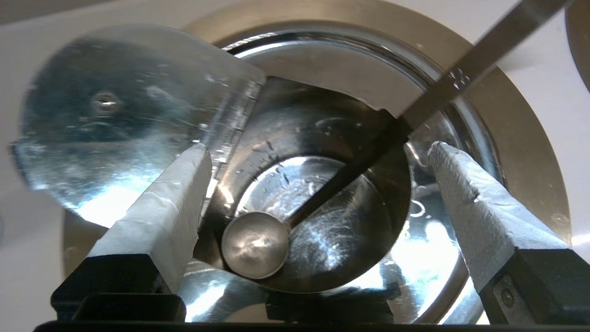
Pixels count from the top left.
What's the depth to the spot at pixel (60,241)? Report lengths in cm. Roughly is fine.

19 centimetres

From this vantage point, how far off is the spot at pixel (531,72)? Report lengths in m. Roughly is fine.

0.20 metres

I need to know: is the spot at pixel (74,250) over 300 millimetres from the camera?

no

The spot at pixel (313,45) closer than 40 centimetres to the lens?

yes

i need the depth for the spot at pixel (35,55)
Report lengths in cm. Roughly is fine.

23 centimetres

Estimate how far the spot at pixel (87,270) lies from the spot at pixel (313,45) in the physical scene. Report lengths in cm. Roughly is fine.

20 centimetres

